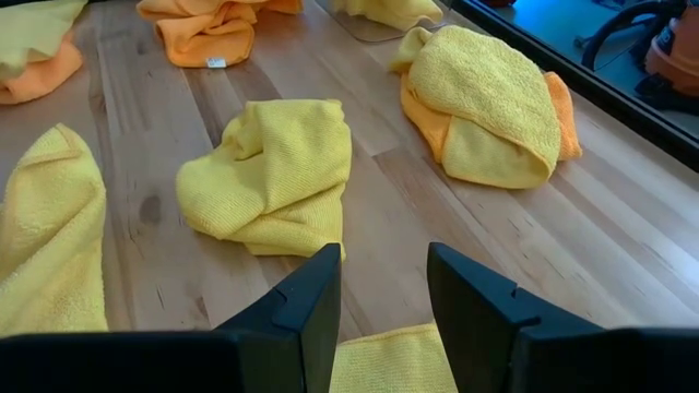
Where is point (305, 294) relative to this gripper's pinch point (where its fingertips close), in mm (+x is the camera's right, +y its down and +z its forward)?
(-21, 1, -39)

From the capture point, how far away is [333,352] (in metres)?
0.091

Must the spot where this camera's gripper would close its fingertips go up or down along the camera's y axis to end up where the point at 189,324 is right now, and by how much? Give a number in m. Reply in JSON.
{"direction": "down", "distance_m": 0.068}

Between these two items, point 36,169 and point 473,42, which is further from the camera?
point 473,42

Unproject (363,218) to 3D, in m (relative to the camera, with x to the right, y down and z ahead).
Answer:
(0.006, 0.017, 0.299)

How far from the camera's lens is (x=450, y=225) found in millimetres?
298

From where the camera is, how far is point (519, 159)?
313mm

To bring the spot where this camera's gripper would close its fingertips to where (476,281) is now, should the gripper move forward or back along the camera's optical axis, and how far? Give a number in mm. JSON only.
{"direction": "back", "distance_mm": 31}

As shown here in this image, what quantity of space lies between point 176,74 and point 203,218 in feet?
0.844

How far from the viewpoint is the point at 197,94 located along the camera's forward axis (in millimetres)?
398

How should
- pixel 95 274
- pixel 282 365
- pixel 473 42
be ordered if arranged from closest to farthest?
pixel 282 365 < pixel 95 274 < pixel 473 42

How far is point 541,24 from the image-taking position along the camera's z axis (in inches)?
95.97

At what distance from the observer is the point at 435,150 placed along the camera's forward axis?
33.3cm

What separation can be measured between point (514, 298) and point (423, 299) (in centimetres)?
19.4

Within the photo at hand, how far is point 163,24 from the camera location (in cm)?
41.5

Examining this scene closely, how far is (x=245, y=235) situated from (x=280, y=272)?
0.038 metres

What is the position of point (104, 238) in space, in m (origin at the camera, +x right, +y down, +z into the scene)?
(-0.200, 0.032, 0.278)

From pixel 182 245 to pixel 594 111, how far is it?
45.2cm

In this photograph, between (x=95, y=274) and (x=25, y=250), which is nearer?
(x=25, y=250)

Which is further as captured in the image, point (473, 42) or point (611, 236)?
point (473, 42)

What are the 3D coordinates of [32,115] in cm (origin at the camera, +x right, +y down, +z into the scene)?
(-33.8, -8.7, 36.5)

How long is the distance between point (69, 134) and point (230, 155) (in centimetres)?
11.3

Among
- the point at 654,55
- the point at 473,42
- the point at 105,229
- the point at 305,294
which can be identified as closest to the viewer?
the point at 305,294

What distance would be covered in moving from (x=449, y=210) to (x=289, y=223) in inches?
5.43

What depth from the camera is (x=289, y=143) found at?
272 millimetres

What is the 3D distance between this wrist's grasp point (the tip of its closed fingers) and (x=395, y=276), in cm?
16.4

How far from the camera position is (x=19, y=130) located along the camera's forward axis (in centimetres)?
35.1
